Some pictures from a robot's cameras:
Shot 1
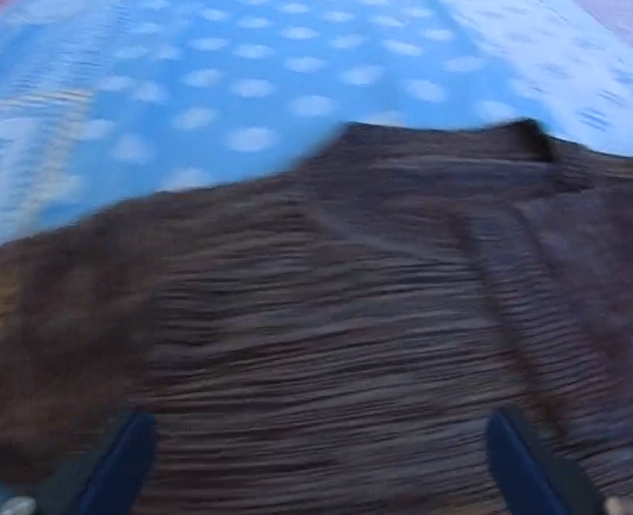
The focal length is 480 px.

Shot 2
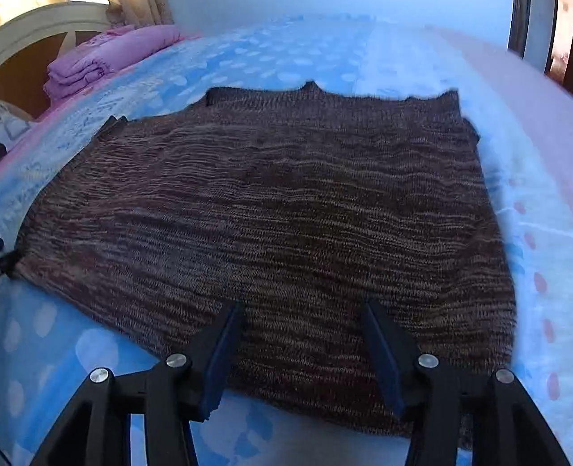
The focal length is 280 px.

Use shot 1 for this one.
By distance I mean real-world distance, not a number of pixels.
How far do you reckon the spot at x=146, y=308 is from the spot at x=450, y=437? 142 mm
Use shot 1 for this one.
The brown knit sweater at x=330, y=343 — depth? 200 mm
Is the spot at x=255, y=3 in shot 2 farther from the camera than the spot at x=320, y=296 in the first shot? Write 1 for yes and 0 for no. 1
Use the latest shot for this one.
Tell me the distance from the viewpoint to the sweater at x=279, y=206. 160 mm
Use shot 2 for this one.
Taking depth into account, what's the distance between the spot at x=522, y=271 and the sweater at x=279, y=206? 148 mm
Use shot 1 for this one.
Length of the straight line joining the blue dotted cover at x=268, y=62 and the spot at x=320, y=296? 264 mm
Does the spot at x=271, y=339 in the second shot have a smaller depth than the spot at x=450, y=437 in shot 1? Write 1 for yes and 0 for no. 1
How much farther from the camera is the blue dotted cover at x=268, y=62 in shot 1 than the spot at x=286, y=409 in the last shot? 302 mm
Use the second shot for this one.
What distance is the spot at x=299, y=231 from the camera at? 147 mm
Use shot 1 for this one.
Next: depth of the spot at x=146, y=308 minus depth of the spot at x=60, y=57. -242 mm
